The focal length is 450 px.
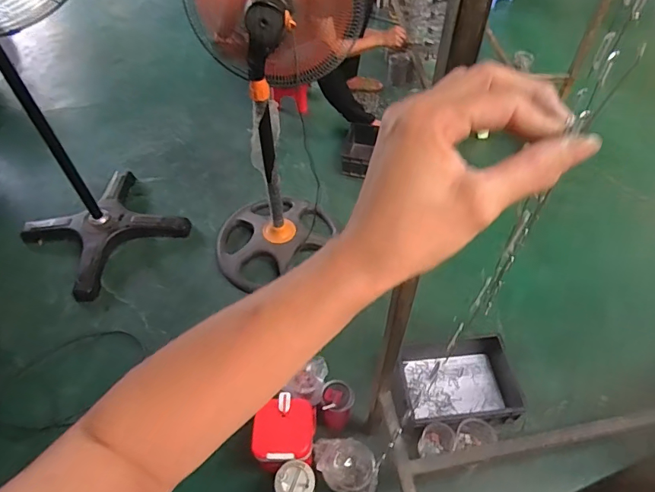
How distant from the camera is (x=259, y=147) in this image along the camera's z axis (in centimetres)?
143.8

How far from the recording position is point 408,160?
193 mm

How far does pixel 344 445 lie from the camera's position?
1.177 m

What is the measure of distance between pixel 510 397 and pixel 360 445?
498 mm

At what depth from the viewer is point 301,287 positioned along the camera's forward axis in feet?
0.752

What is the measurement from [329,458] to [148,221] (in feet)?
3.748

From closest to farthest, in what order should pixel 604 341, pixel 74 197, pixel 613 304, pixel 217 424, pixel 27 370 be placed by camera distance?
pixel 217 424 < pixel 27 370 < pixel 604 341 < pixel 613 304 < pixel 74 197

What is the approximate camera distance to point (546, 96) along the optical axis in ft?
0.671

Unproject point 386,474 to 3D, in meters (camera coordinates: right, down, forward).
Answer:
(0.163, 0.623, 1.226)

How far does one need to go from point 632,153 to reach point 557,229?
0.584 meters

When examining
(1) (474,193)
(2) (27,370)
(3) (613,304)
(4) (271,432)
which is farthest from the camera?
(3) (613,304)

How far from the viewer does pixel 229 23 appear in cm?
257.9

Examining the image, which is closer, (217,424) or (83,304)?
(217,424)

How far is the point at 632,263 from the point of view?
1997mm

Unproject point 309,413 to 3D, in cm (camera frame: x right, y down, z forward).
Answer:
(-4.7, 43.7, 117.8)

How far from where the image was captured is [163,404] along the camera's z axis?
0.256 m

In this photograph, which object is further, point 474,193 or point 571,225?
point 571,225

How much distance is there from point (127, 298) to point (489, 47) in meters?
2.287

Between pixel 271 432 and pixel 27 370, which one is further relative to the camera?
pixel 27 370

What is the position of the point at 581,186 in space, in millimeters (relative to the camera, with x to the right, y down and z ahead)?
(1186, -278, 2065)

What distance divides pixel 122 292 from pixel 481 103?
65.77 inches

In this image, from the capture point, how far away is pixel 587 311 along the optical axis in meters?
1.755

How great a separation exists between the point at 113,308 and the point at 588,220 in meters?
2.075
